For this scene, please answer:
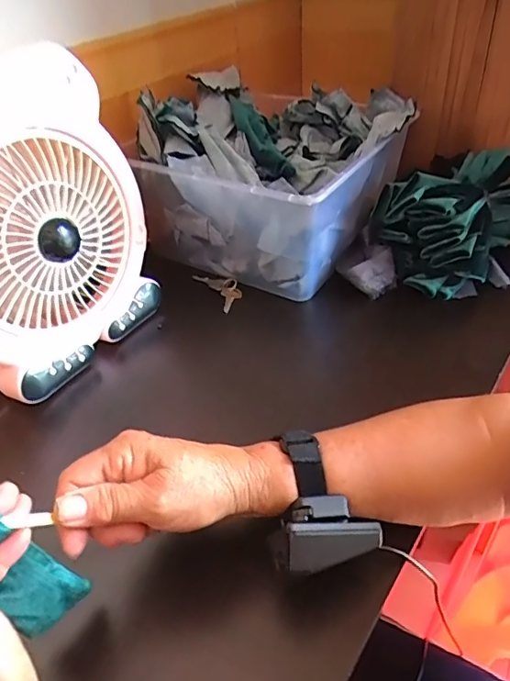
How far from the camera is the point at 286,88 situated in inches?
38.31

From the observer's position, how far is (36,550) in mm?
286

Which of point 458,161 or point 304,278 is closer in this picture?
point 304,278

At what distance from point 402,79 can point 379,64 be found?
0.064 m

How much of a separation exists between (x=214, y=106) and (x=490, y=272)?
39.3 cm

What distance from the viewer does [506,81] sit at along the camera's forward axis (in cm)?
49.2

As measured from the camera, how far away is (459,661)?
54.8 centimetres

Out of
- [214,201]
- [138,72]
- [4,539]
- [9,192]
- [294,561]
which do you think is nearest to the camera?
[4,539]

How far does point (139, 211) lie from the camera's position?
549 mm

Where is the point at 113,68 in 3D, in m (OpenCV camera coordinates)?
(-0.175, -0.335, 0.626)

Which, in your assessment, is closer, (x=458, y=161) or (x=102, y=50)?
(x=102, y=50)

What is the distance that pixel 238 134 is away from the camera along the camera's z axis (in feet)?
2.012

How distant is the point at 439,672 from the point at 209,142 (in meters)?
0.627

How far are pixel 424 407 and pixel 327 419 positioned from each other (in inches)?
9.42

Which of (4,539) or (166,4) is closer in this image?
(4,539)

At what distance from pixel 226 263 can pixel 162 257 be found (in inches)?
4.20

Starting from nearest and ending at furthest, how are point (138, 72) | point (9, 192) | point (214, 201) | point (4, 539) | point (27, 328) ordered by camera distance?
point (4, 539) < point (9, 192) < point (27, 328) < point (214, 201) < point (138, 72)

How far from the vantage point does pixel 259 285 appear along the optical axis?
2.052 ft

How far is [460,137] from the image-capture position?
0.719 metres

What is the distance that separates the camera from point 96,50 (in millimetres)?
605

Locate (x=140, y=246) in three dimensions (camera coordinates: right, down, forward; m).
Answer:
(-0.127, -0.104, 0.564)

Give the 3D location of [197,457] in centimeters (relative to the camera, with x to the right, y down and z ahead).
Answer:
(-3.6, 7.3, 31.8)

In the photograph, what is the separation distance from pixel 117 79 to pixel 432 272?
45.6 cm
